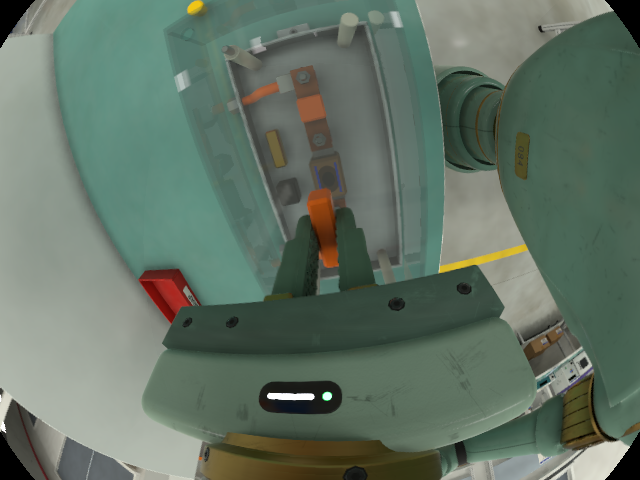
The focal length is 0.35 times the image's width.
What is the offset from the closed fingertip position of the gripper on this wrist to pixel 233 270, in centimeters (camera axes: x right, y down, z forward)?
(-16.7, 6.8, 24.5)

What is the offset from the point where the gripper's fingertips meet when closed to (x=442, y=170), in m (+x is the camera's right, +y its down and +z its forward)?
(0.173, -0.090, 0.130)

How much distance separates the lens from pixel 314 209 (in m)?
0.127

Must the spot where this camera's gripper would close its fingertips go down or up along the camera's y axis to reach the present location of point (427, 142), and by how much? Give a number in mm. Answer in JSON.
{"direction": "up", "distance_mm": 122}

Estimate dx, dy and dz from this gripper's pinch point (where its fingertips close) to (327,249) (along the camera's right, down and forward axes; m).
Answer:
(0.000, 0.017, -0.010)

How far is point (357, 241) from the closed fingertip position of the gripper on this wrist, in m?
0.047

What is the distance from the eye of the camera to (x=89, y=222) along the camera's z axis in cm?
31.4

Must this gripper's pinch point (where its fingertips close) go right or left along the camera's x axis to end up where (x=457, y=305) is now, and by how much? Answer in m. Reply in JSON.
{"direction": "right", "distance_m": 0.031}

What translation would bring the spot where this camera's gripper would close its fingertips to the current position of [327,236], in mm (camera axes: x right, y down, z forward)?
(-1, 9, -16)

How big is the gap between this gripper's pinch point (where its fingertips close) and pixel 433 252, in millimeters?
288

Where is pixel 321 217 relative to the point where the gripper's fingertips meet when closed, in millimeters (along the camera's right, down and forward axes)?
(-4, -2, -23)

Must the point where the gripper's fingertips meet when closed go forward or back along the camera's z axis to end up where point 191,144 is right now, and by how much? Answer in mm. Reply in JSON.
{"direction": "forward", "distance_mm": 118}

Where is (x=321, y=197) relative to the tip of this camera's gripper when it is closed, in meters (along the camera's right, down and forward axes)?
(-0.004, -0.013, -0.026)

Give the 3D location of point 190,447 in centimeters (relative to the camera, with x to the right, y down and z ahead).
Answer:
(-38.8, 62.1, 38.3)

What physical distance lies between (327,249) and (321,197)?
0.034m

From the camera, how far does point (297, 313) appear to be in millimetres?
63

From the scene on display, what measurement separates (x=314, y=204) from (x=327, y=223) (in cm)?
1.4

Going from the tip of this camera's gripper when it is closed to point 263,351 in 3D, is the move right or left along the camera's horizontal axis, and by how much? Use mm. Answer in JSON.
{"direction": "left", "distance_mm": 20}

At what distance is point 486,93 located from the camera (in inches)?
12.10
